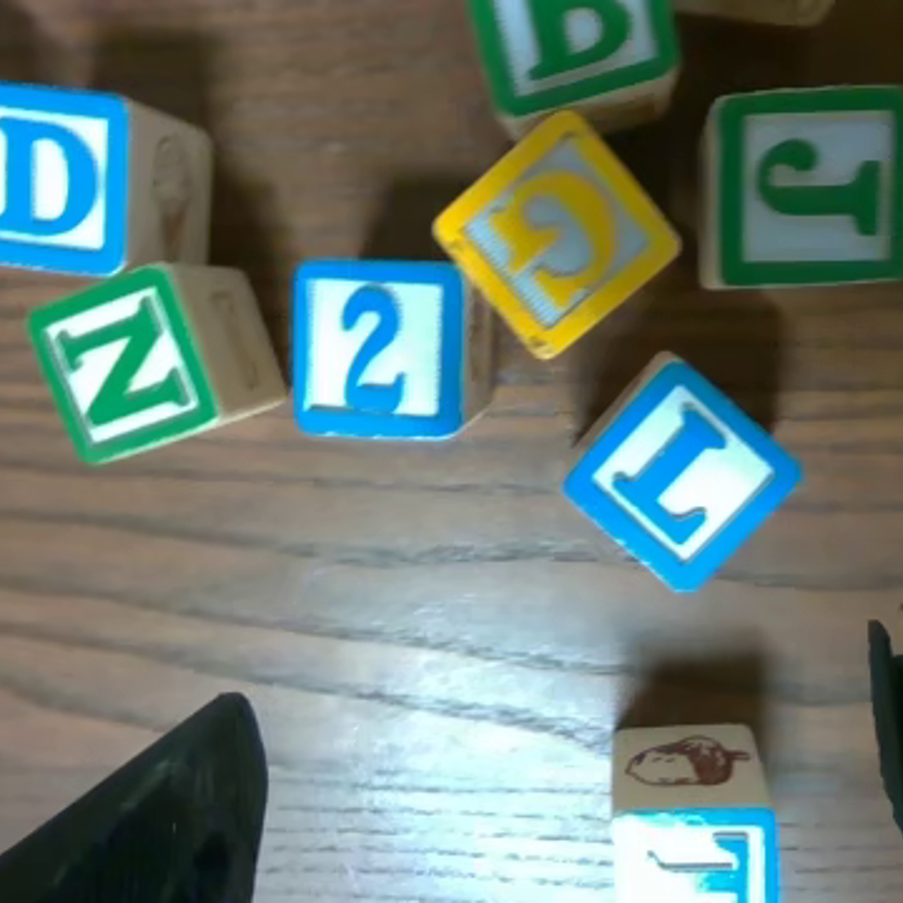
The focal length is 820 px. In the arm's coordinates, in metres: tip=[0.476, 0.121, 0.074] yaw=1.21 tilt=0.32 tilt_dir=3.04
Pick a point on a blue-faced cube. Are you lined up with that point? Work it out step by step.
Blue-faced cube: at (681, 480)
Where the gripper would land: (579, 568)
Error right in the picture: about 0.019 m
Error up in the picture: about 0.024 m
Picture right, in the arm's axes = (cos(yaw), sin(yaw)) = (cos(1.21), sin(1.21)) = (0.353, 0.936)
Picture up, in the arm's axes = (-sin(yaw), cos(yaw)) = (-0.936, 0.353)
Move = error right * picture right + error up * picture up = 0.019 * (0.353, 0.936) + 0.024 * (-0.936, 0.353) = (-0.016, 0.026) m
Target = tip + move = (0.476, 0.121) + (-0.016, 0.026) = (0.460, 0.147) m
Length of the move = sqrt((-0.016)^2 + 0.026^2) = 0.031 m
Lined up (within 0.02 m)? 0.031 >= 0.02, so no
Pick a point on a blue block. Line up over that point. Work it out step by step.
Blue block: at (43, 134)
Where the gripper would land: (579, 568)
Error right in the picture: about -0.091 m
Error up in the picture: about 0.082 m
Picture right, in the arm's axes = (cos(yaw), sin(yaw)) = (cos(1.21), sin(1.21)) = (0.353, 0.936)
Picture up, in the arm's axes = (-sin(yaw), cos(yaw)) = (-0.936, 0.353)
Move = error right * picture right + error up * picture up = -0.091 * (0.353, 0.936) + 0.082 * (-0.936, 0.353) = (-0.109, -0.056) m
Target = tip + move = (0.476, 0.121) + (-0.109, -0.056) = (0.367, 0.065) m
Length of the move = sqrt((-0.109)^2 + (-0.056)^2) = 0.123 m
Already lined up (within 0.02 m)? 0.123 >= 0.02, so no
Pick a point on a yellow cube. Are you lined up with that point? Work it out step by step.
Yellow cube: at (558, 237)
Where the gripper would land: (579, 568)
Error right in the picture: about -0.003 m
Error up in the picture: about 0.064 m
Picture right, in the arm's axes = (cos(yaw), sin(yaw)) = (cos(1.21), sin(1.21)) = (0.353, 0.936)
Picture up, in the arm's axes = (-sin(yaw), cos(yaw)) = (-0.936, 0.353)
Move = error right * picture right + error up * picture up = -0.003 * (0.353, 0.936) + 0.064 * (-0.936, 0.353) = (-0.061, 0.020) m
Target = tip + move = (0.476, 0.121) + (-0.061, 0.020) = (0.415, 0.141) m
Length of the move = sqrt((-0.061)^2 + 0.020^2) = 0.064 m
Lined up (within 0.02 m)? 0.064 >= 0.02, so no
